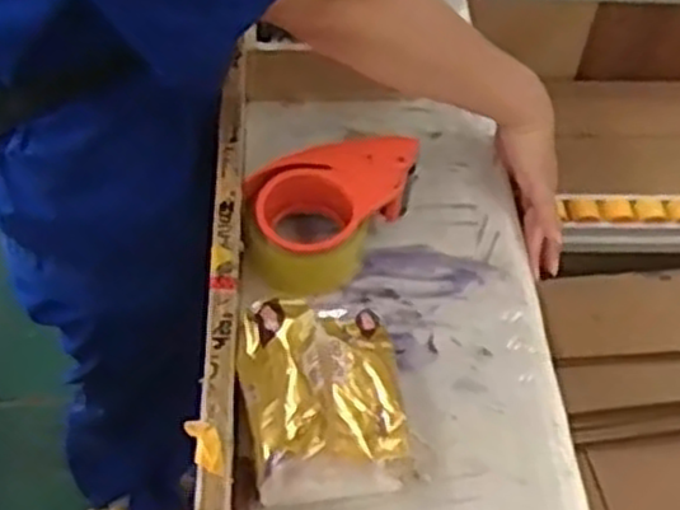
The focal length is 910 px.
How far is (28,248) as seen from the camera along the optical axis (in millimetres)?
819

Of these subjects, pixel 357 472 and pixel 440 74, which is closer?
pixel 357 472

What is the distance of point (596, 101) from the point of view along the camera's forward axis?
1491 millimetres

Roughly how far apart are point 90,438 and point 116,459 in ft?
0.154

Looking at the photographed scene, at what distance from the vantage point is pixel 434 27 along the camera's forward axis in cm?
72.1

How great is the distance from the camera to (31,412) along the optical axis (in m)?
1.702

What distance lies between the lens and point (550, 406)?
26.37 inches

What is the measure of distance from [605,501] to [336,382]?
776 millimetres

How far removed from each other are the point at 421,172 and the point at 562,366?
1.923ft

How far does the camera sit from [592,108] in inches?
58.37

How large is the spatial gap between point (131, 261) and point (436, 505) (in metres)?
0.395

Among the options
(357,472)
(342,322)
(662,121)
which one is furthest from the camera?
(662,121)

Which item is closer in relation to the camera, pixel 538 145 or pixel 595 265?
pixel 538 145

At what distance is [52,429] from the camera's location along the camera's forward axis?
66.04 inches

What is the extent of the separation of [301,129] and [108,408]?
497 millimetres

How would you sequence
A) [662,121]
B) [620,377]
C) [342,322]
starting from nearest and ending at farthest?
1. [342,322]
2. [620,377]
3. [662,121]

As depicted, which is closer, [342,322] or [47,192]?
[342,322]

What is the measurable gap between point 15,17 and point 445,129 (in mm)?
390

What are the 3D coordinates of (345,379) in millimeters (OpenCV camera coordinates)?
(3, 83, 607)

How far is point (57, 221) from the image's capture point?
2.619ft

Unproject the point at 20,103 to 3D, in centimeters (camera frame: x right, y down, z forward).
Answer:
(-27.2, -12.9, 76.2)

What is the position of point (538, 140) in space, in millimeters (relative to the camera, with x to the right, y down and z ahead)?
(172, -100, 807)

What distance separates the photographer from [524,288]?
74.2 cm
